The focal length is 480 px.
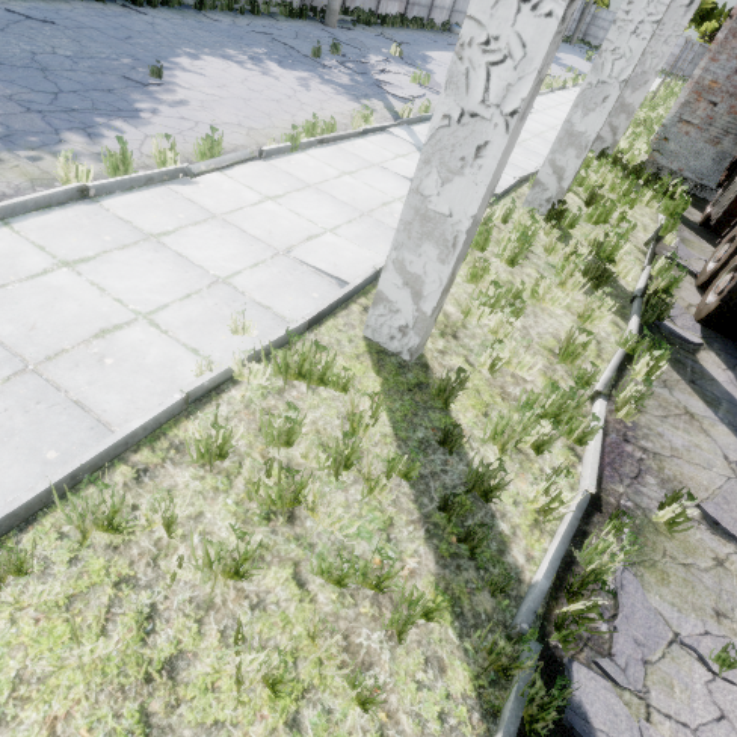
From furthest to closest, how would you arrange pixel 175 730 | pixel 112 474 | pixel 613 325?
1. pixel 613 325
2. pixel 112 474
3. pixel 175 730

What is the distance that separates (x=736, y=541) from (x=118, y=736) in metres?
4.82

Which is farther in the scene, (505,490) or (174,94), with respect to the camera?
(174,94)

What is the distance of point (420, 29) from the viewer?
27019 mm

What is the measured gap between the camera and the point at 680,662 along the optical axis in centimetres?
322

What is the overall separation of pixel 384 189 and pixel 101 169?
420 centimetres

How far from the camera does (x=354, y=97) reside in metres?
12.2

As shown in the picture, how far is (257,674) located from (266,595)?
0.49m

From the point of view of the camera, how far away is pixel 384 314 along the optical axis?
15.7ft

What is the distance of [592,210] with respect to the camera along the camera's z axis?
9645mm

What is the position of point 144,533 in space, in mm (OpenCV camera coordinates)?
(-1377, 1018, 2890)

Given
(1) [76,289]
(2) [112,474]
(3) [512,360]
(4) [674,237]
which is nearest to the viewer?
(2) [112,474]

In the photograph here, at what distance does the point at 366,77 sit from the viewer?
46.9 feet

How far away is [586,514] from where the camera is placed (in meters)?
3.99

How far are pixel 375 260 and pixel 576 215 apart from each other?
496 cm

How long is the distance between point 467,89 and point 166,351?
10.1 ft

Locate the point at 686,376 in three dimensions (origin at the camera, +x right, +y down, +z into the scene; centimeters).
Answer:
(401, 12, 619)

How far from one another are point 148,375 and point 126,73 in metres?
7.91

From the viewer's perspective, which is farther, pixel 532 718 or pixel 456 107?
pixel 456 107

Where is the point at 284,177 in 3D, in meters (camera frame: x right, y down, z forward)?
(-1.29, -2.89, 7.48)

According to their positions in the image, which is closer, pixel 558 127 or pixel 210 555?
pixel 210 555

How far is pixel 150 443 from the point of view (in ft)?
11.1

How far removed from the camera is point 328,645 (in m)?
2.52
